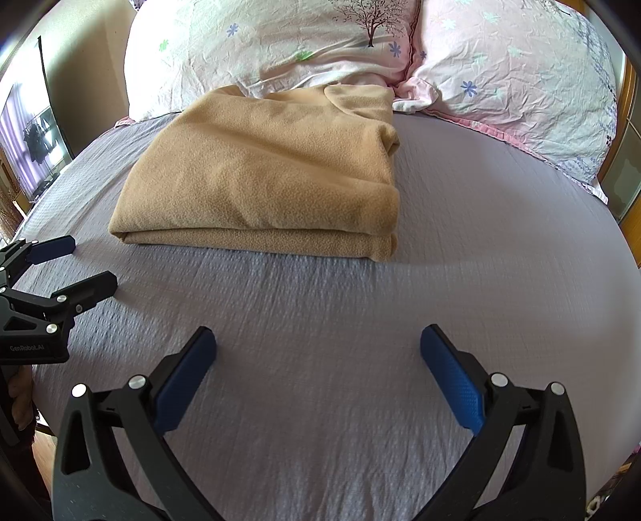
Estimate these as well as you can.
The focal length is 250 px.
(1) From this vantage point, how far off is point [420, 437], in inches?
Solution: 3.4 inches
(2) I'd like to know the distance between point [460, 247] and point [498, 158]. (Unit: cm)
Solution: 19.7 centimeters
